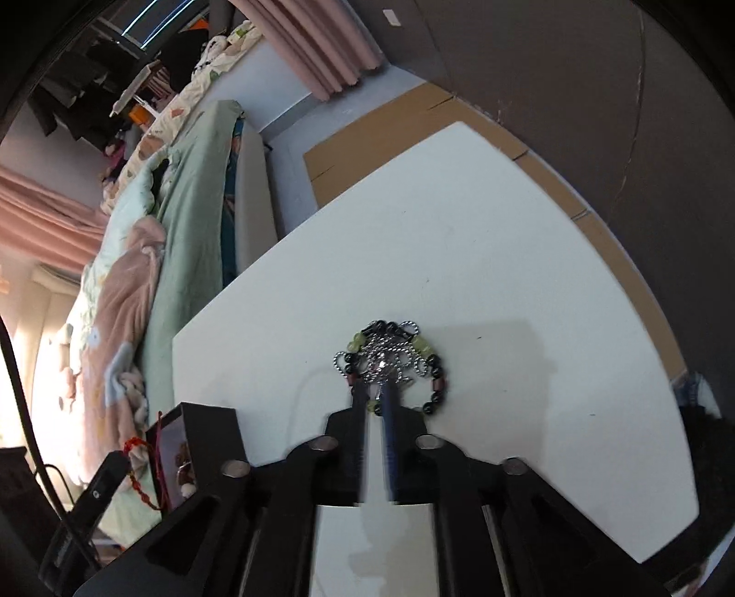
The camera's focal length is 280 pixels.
the depth at the spot at pixel (x=513, y=357)? Roughly is fine. Answer: about 142 millimeters
In terms of distance to the camera, which is greater: the spot at pixel (x=316, y=337) or the spot at pixel (x=189, y=268)? Answer: the spot at pixel (x=189, y=268)
How far are the spot at pixel (x=583, y=172) and the spot at pixel (x=474, y=246) from each other? Roughly is fine. Answer: about 590 millimeters
Depth estimate for the spot at pixel (x=474, y=246), please. Roughly is fine. Answer: about 171 millimeters
Give me the range from the camera to the spot at pixel (x=353, y=269). Roughly is fine. Answer: about 213 millimeters
